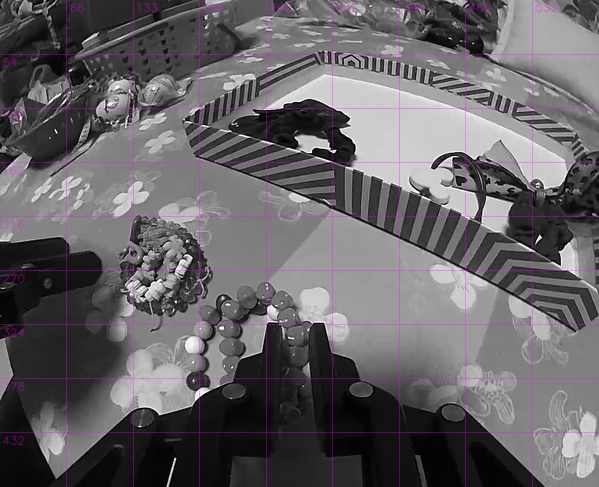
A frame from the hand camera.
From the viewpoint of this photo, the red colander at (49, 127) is 26.6 centimetres away.
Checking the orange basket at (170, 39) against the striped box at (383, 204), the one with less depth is the striped box.
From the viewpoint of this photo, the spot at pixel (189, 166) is 24.0 centimetres away.
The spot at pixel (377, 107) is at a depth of 28.0 centimetres.
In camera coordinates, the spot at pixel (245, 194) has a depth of 20.7 centimetres.
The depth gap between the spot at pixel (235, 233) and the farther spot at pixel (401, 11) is 45.3 centimetres.
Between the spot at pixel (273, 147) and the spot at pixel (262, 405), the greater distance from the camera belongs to the spot at pixel (273, 147).
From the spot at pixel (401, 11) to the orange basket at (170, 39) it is 66.7 centimetres.
